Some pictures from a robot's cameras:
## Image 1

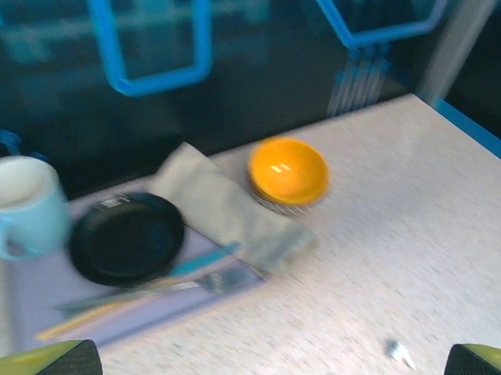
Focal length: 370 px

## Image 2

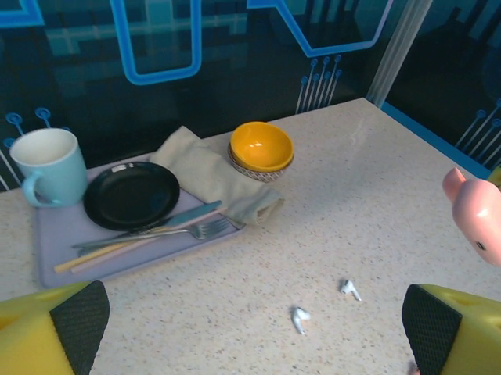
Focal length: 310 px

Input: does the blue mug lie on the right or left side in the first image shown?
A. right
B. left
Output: B
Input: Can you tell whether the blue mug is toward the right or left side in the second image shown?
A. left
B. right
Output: A
